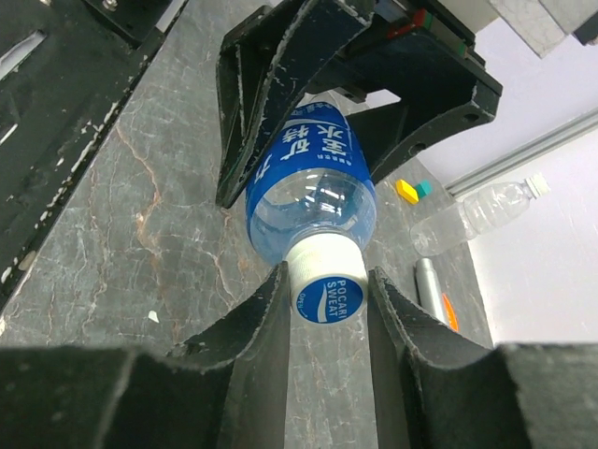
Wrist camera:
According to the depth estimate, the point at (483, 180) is 94.6 cm from the camera.
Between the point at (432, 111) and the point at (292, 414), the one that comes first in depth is the point at (432, 111).
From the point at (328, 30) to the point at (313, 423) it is 29.8 cm.
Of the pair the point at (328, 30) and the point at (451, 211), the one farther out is the point at (451, 211).
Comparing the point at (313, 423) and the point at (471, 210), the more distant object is the point at (471, 210).
